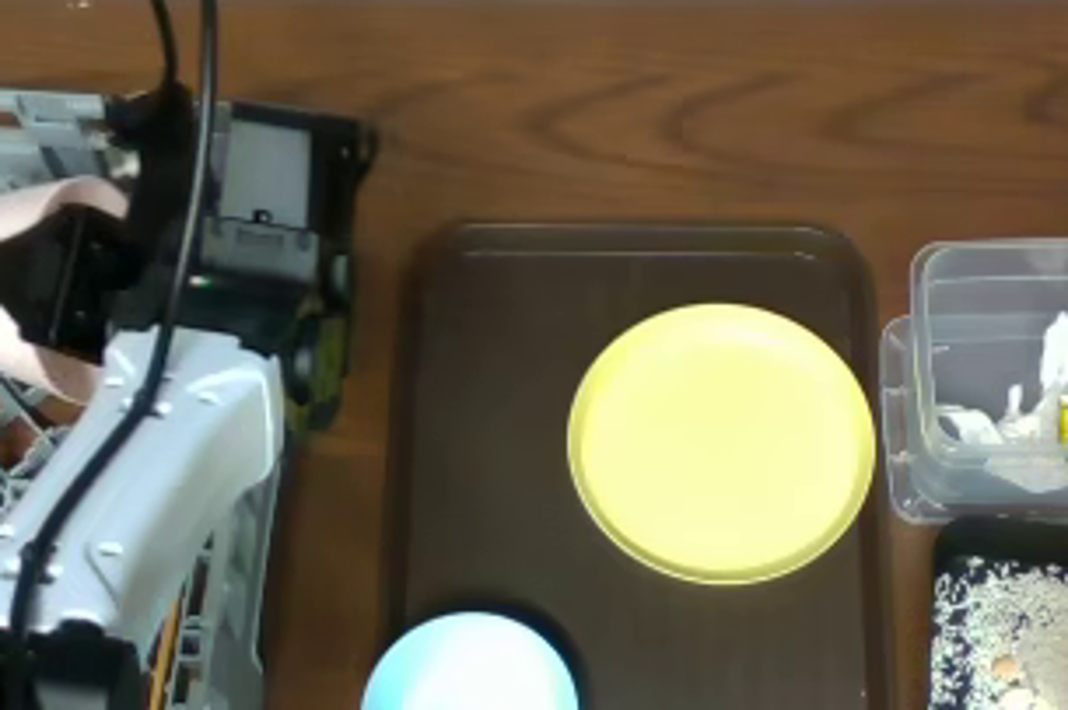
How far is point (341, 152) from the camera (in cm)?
69.3
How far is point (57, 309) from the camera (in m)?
0.717
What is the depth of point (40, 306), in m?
0.722
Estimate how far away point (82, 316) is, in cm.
72.9
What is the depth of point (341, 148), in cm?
69.3
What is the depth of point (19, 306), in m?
0.772
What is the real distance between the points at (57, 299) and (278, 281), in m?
0.111
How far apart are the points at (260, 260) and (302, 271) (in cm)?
1.9
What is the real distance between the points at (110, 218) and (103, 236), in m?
0.009
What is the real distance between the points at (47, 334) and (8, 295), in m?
0.078
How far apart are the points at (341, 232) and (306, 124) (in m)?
0.056
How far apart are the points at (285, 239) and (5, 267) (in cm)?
19.7
